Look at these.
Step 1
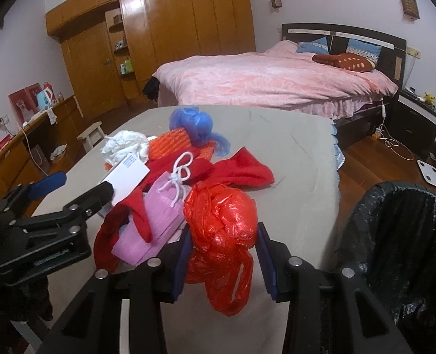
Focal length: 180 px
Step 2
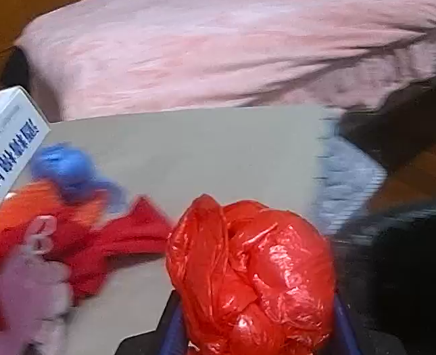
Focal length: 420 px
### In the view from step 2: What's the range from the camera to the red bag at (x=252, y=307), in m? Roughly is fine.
~0.10 meters.

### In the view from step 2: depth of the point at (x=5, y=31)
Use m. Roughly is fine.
~2.73 meters.

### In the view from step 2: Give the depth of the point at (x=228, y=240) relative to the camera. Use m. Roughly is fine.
~0.12 meters.

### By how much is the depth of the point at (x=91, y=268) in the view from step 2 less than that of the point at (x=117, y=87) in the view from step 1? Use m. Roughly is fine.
2.48 meters.

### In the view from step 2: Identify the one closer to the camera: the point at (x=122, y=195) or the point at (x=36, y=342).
The point at (x=36, y=342).

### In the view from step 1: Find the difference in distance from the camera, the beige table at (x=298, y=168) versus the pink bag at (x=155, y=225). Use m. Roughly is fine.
~0.10 meters.

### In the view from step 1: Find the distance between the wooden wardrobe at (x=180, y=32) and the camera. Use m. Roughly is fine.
~2.26 meters.

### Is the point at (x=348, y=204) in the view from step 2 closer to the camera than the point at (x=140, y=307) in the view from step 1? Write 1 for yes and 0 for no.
0

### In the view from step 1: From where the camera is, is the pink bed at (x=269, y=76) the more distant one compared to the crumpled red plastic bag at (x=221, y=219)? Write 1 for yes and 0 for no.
1

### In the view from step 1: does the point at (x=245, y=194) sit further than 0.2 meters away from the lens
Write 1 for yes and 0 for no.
0

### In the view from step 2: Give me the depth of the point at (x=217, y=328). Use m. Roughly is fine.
~0.10 meters.

